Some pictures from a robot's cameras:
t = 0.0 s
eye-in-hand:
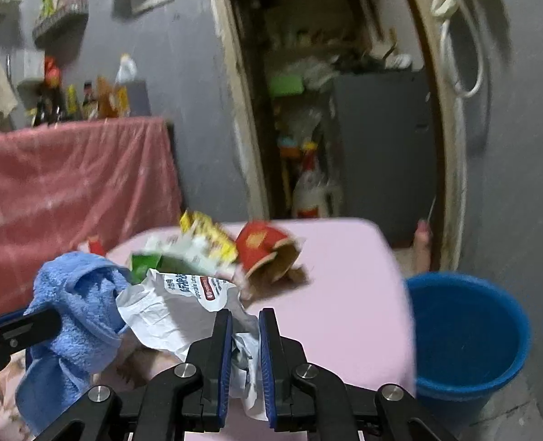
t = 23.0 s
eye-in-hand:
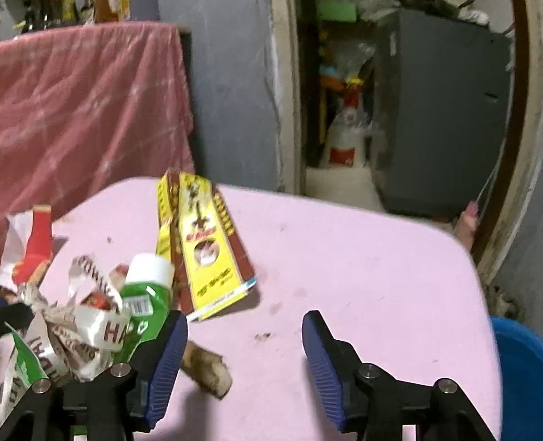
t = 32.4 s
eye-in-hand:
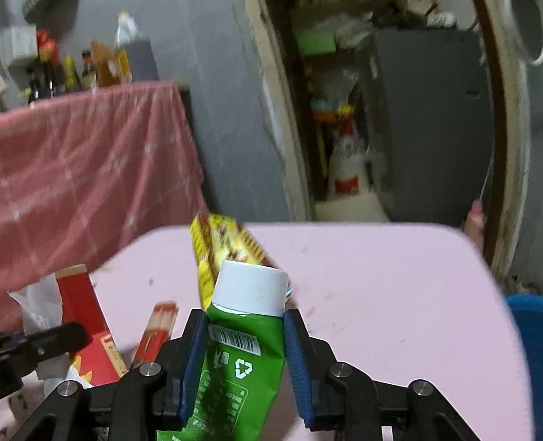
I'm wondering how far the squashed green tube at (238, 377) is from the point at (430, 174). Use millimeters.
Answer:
1153 mm
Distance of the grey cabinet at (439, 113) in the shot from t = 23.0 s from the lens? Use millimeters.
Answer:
848 mm
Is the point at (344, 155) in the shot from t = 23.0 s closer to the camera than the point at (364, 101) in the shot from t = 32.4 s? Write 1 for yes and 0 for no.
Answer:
0
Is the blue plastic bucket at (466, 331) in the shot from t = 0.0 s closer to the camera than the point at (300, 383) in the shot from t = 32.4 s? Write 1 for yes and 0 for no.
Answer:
0
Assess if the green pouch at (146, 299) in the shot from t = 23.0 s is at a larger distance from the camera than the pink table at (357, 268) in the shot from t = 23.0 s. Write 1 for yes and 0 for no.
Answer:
0
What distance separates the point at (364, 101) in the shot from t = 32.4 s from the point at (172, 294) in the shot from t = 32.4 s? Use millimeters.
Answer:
1411 mm
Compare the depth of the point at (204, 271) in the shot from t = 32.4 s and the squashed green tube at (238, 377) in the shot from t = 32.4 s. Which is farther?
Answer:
The point at (204, 271) in the shot from t = 32.4 s
